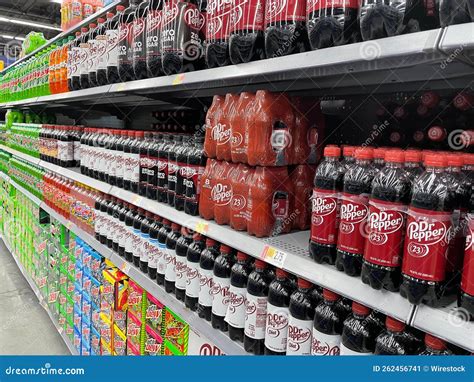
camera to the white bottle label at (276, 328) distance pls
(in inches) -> 66.8 inches
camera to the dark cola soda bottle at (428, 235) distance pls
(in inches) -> 51.8 inches
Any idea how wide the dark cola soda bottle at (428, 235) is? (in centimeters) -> 9.0 centimeters
